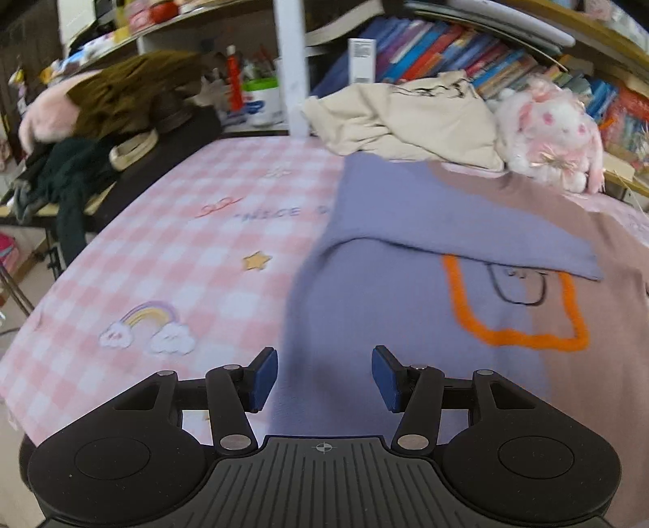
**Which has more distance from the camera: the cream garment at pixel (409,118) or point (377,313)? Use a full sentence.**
In this photo, of point (377,313) and the cream garment at pixel (409,118), the more distant one is the cream garment at pixel (409,118).

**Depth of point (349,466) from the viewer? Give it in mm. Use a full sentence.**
The depth of point (349,466) is 53 millimetres.

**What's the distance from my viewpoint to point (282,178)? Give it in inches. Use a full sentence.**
The camera sees point (282,178) at a depth of 15.3 inches.

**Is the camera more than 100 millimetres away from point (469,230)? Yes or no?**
yes

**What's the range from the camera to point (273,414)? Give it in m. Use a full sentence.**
Measured from the camera, point (273,414) is 0.165 metres away.

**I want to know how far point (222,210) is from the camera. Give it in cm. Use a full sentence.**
Relative to the camera, point (222,210) sits at a depth of 34.1 centimetres.

